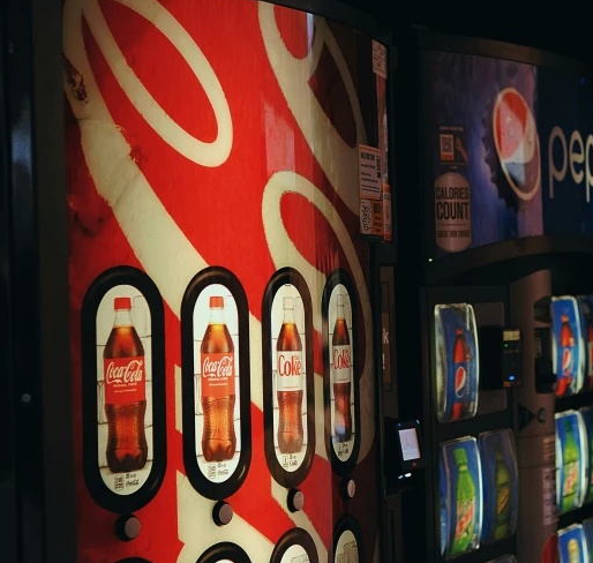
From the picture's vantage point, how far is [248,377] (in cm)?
210

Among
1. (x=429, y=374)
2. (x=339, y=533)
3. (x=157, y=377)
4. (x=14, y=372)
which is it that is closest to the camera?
(x=14, y=372)

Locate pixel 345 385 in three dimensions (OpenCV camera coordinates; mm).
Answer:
(130, 276, 2384)

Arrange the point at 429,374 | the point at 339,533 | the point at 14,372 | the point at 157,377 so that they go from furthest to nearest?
1. the point at 429,374
2. the point at 339,533
3. the point at 157,377
4. the point at 14,372

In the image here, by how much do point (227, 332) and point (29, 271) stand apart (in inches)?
26.0

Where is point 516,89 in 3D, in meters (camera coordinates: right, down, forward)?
(0.80, -0.70, 3.30)

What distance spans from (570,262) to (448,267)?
1009 mm

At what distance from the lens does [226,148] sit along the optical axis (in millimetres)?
2069

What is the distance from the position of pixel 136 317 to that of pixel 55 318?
0.42 metres

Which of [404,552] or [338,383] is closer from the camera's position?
[338,383]

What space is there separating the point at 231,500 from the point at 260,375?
0.29 m

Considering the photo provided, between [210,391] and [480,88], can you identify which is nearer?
[210,391]

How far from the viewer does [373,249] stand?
254 cm

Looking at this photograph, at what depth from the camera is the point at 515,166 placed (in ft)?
10.7

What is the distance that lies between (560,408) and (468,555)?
95 cm

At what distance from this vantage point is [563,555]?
3660 mm

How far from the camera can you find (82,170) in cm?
185

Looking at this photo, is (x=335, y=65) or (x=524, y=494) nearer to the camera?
(x=335, y=65)

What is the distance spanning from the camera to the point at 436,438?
2.95 m

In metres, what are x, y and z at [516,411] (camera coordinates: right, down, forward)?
(0.80, 0.47, 3.26)

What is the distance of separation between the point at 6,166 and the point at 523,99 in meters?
2.31

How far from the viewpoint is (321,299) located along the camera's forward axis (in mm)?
2303

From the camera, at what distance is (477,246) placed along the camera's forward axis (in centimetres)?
309
